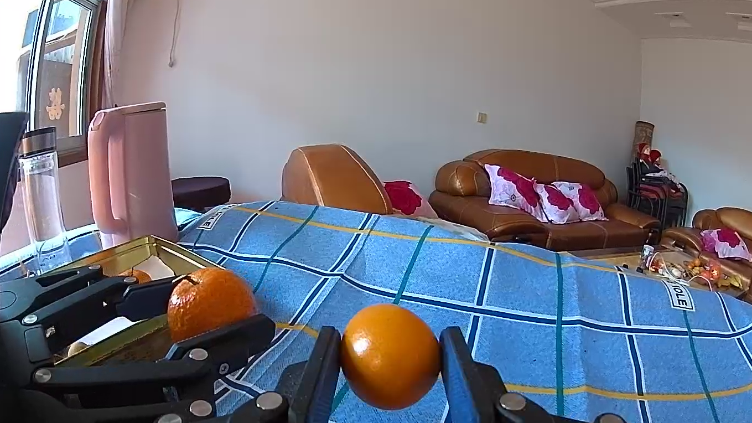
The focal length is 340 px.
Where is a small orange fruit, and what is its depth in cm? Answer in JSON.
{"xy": [390, 365], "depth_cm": 10.2}
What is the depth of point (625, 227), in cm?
243.5
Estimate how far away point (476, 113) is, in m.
2.686
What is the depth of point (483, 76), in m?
2.585
